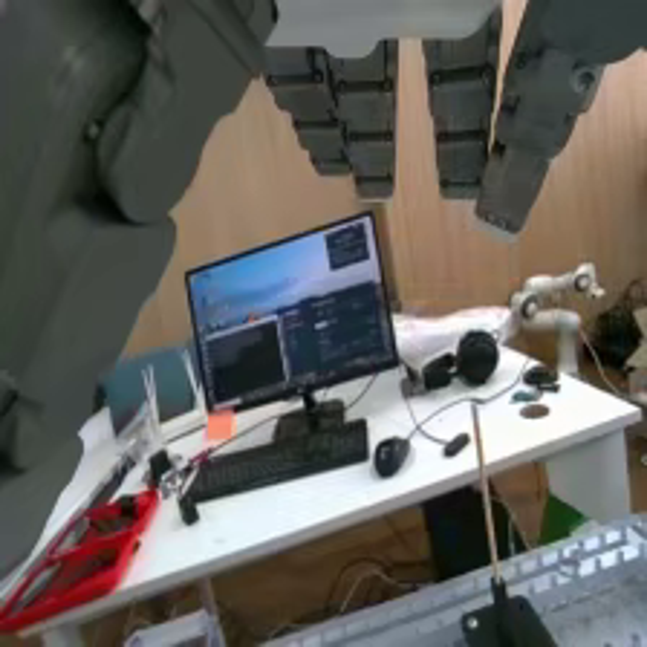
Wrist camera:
[request] The desk and the monitor: which one is nearer to the camera?
[reply] The desk
[request] Okay, and how long is the monitor?
[reply] About 534 mm
